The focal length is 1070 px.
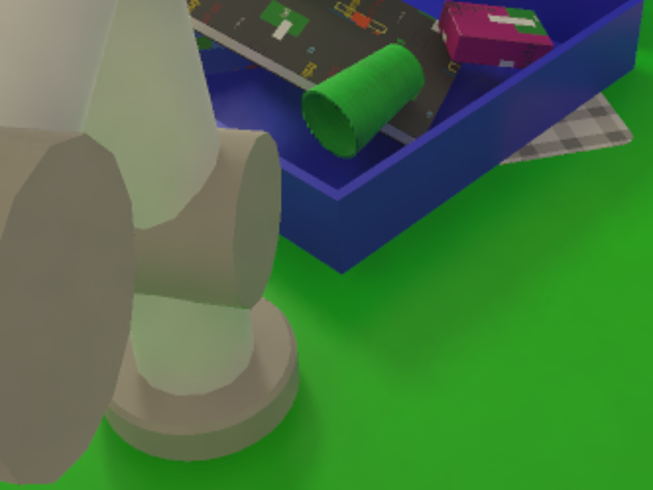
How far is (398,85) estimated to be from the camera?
918 millimetres

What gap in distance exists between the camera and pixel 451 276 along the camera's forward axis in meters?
0.846

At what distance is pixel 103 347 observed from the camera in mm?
360

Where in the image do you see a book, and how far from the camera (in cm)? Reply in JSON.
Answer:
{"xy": [317, 26], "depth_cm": 98.7}

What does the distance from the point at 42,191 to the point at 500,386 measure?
1.682 ft

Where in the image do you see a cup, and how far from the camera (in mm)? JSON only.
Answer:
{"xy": [360, 99], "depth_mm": 894}

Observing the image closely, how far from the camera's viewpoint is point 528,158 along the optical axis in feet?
3.133

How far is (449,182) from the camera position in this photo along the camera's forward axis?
905 mm

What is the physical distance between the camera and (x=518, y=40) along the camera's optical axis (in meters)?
0.988

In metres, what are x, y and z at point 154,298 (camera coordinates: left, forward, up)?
(0.107, 0.661, -0.033)

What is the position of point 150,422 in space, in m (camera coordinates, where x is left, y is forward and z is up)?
(0.116, 0.703, -0.117)

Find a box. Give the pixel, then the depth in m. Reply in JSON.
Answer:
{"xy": [492, 34], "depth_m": 0.988}

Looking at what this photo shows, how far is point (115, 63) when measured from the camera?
1.689 ft

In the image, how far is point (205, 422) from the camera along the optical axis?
70.1cm
